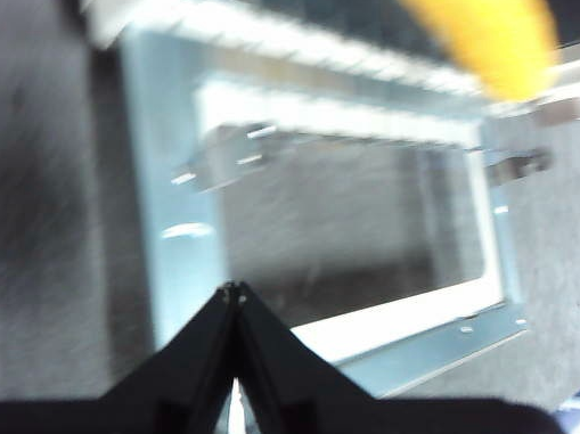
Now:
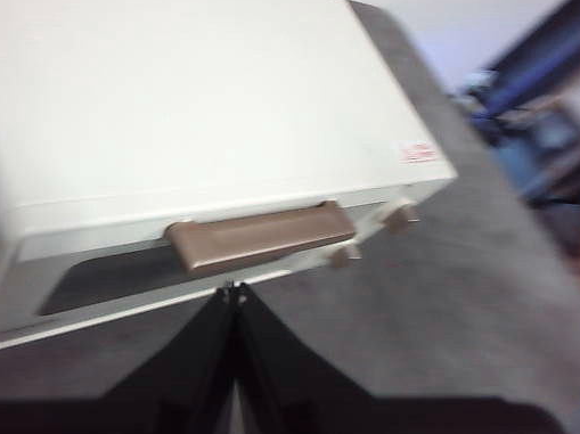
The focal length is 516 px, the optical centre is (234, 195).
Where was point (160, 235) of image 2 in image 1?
out of view
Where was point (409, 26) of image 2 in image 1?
out of view
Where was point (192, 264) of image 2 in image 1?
out of view
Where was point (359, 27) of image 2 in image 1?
out of view
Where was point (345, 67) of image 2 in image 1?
out of view
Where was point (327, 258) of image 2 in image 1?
[546, 102]
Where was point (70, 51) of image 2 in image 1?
out of view
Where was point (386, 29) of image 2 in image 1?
out of view
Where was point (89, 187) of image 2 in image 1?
out of view
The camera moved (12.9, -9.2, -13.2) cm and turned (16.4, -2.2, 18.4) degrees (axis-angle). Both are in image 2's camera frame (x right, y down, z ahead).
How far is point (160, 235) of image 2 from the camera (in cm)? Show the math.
Match in image 1: out of view, so can't triangulate
Estimated depth ~ 27.4 cm
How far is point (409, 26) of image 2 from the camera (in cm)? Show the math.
Match in image 1: out of view, so can't triangulate
Estimated depth ~ 121.4 cm
